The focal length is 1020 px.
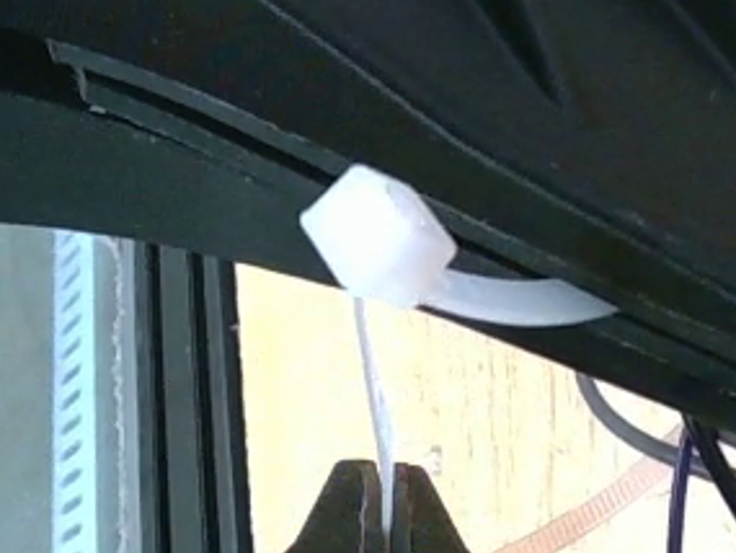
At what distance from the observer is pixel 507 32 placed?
3.62 inches

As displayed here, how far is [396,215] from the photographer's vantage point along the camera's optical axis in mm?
87

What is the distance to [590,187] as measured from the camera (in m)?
0.08

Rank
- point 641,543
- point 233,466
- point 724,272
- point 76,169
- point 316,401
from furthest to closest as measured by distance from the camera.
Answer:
point 233,466 → point 316,401 → point 641,543 → point 76,169 → point 724,272

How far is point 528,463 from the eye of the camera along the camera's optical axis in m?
0.22

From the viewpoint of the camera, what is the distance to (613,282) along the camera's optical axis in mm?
83

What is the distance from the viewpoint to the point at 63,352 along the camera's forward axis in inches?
16.66

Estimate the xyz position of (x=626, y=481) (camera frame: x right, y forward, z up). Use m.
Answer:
(0.051, 0.197, -0.041)

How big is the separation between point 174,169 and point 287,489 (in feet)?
0.66

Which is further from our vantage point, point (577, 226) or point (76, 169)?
point (76, 169)

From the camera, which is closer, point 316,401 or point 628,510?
point 628,510

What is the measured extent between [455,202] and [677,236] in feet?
0.06

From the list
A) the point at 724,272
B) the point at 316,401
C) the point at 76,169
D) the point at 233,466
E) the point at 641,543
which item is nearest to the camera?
the point at 724,272

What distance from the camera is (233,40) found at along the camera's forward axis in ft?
0.28

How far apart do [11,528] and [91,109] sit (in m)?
0.37

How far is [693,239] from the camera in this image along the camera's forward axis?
7.9 centimetres

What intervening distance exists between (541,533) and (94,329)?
9.55 inches

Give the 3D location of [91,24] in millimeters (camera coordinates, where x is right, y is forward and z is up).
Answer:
(-24, 90, 21)

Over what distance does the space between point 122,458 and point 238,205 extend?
0.909 feet

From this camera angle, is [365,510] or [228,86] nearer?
[228,86]

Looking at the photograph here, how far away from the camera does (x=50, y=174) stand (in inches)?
4.12

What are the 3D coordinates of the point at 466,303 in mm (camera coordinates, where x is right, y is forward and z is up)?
(9, 90, -3)

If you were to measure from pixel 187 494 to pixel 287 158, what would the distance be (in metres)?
0.25
